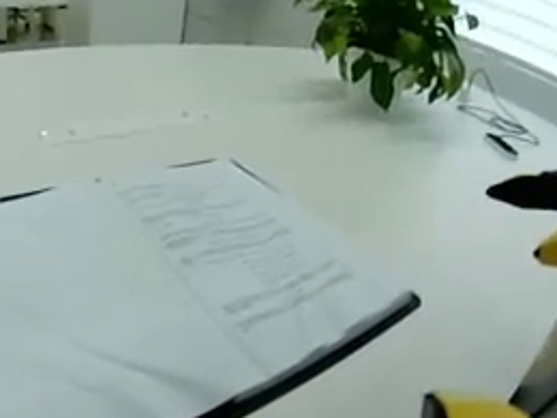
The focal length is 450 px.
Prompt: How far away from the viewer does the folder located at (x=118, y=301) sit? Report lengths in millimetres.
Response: Approx. 319 mm

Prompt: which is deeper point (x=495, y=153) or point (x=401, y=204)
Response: Point (x=495, y=153)

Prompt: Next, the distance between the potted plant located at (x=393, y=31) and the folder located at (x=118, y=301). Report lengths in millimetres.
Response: Approx. 807 mm

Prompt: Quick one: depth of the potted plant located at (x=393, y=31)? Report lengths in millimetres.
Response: Approx. 884 mm

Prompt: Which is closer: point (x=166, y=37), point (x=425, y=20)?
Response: Point (x=425, y=20)

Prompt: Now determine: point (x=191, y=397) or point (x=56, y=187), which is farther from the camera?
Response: Point (x=56, y=187)

